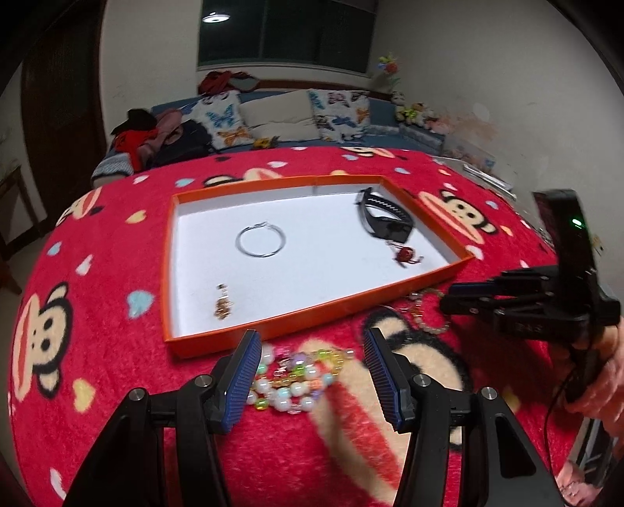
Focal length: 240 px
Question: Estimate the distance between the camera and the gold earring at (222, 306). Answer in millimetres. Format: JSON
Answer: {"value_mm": 182}

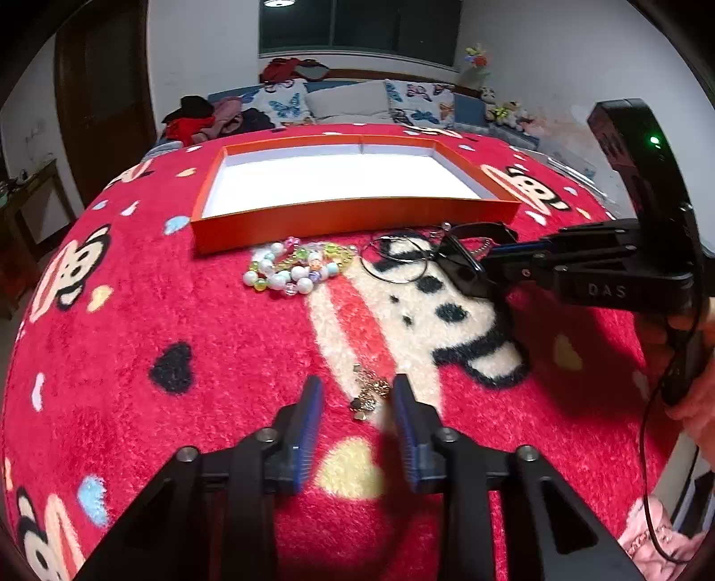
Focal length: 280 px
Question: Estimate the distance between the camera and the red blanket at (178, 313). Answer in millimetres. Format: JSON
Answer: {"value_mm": 150}

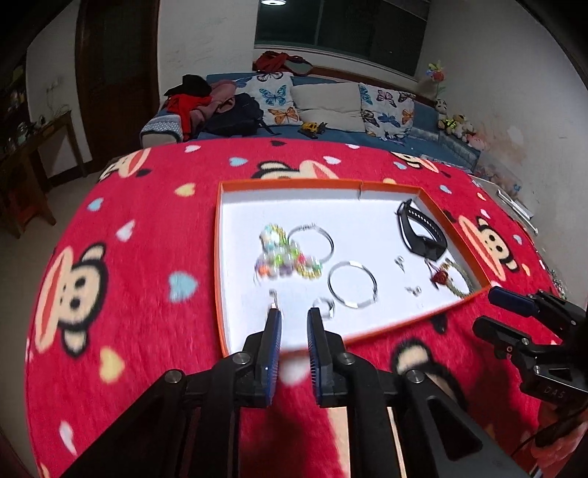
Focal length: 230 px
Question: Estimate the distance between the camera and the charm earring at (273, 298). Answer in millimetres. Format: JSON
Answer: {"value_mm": 190}

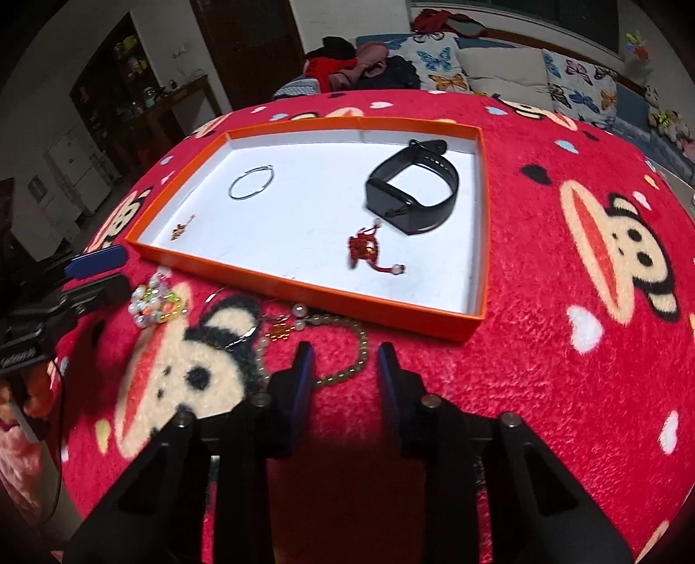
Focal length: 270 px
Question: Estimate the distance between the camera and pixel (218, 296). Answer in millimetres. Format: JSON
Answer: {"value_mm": 169}

